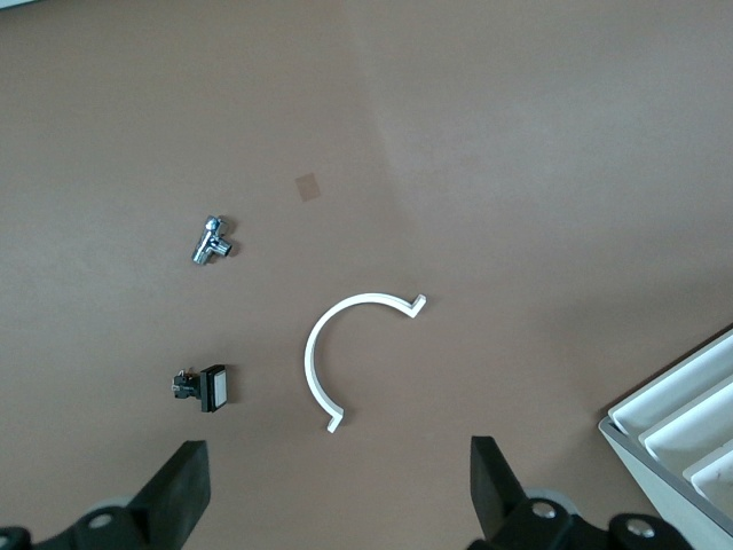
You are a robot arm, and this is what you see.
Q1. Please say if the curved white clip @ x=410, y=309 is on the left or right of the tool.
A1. right

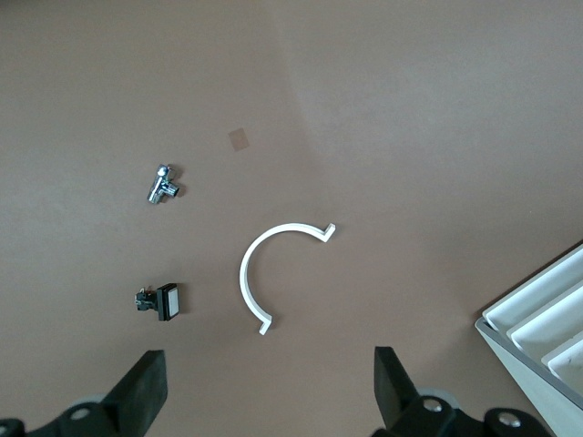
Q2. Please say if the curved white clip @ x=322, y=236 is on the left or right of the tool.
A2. right

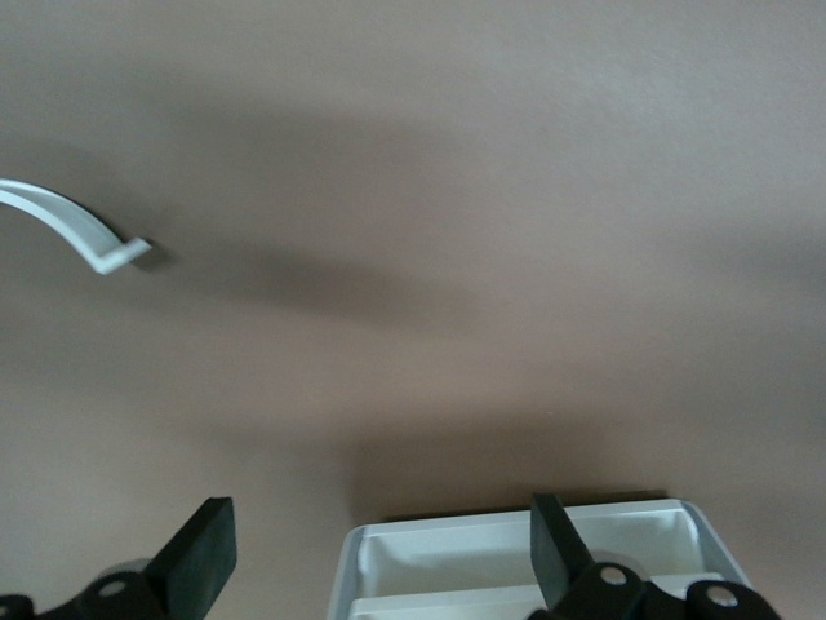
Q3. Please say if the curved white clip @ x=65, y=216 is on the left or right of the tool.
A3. left

